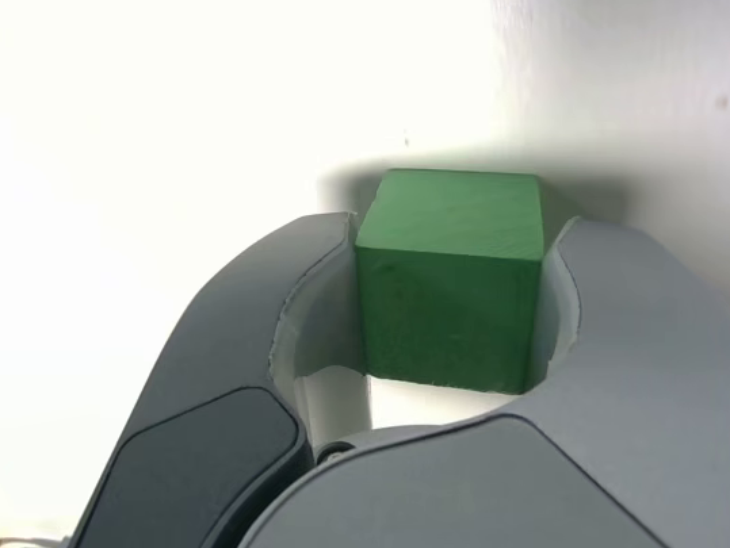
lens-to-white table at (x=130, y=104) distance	154 mm
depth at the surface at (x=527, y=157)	135 mm
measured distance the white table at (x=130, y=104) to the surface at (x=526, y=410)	143 mm
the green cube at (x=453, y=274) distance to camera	106 mm
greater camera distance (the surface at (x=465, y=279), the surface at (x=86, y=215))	the surface at (x=86, y=215)
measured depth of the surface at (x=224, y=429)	70 mm
